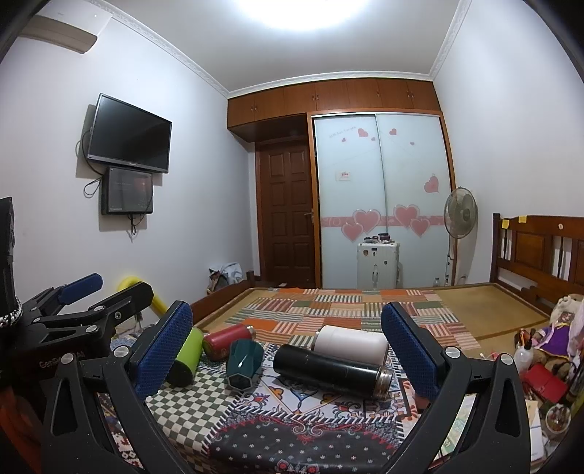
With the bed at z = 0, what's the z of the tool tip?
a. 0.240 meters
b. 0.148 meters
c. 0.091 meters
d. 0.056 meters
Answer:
a.
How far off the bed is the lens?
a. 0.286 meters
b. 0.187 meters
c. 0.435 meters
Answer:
a.
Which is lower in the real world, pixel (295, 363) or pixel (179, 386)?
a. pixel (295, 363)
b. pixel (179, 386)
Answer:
b.
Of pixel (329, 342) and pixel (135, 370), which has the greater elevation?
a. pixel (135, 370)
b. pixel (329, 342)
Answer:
a.
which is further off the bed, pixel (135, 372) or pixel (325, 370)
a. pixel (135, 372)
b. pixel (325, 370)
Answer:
a.
